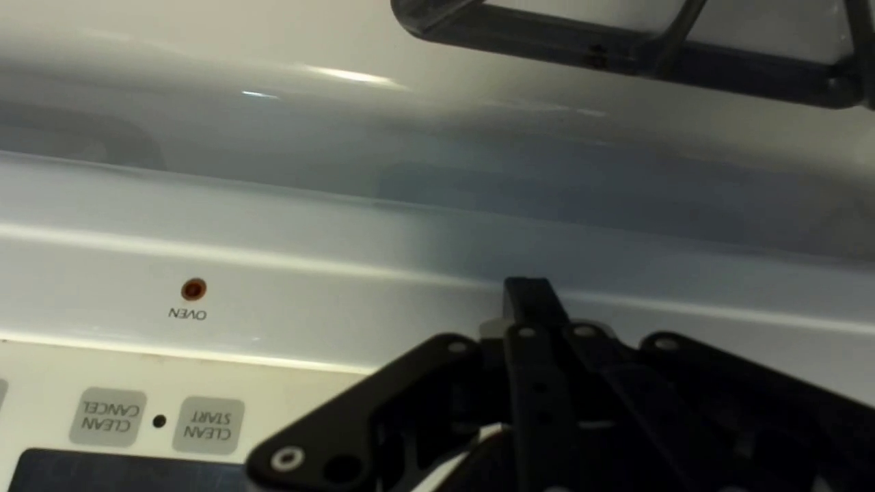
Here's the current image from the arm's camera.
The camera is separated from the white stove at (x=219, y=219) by 7 inches.
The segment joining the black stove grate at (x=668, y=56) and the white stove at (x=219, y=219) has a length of 8 inches.
